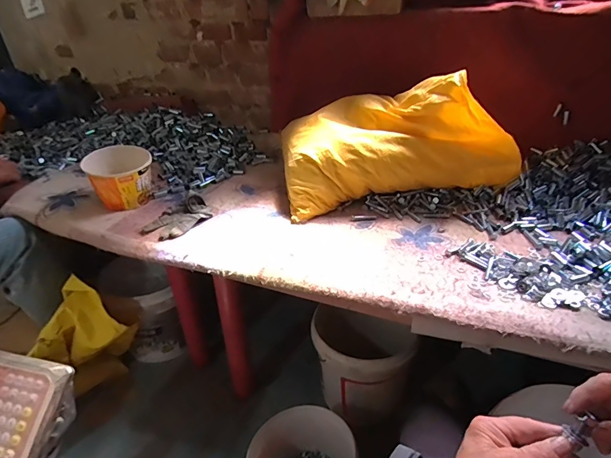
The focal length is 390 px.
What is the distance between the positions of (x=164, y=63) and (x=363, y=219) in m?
0.94

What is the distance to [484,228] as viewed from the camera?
812 millimetres

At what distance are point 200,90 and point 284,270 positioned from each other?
2.908ft

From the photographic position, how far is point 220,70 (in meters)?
1.28

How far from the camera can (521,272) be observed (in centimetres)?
64.7

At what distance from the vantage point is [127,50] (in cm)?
139.7

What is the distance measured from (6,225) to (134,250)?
1.156 feet

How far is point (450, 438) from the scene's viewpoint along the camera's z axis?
21.65 inches

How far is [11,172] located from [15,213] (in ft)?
0.65

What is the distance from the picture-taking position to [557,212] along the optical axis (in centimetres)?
82.6

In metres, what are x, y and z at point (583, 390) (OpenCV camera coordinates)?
(0.228, 0.132, 0.302)

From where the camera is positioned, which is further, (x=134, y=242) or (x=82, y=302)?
(x=82, y=302)

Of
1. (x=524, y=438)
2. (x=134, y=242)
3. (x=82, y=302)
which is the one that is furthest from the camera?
(x=82, y=302)

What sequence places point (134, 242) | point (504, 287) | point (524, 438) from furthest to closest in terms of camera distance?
point (134, 242), point (504, 287), point (524, 438)

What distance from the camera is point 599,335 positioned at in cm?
52.4

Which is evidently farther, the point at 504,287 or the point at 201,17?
the point at 201,17

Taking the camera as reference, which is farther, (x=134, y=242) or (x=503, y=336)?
(x=134, y=242)

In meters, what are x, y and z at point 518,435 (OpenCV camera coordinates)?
(0.182, 0.176, 0.319)

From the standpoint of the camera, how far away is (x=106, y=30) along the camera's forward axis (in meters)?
1.39

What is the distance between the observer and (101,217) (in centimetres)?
94.8

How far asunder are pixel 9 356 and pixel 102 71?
1.17m

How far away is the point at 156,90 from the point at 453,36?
1006 millimetres

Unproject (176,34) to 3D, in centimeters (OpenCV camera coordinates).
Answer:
(-40.9, -62.4, 128.6)
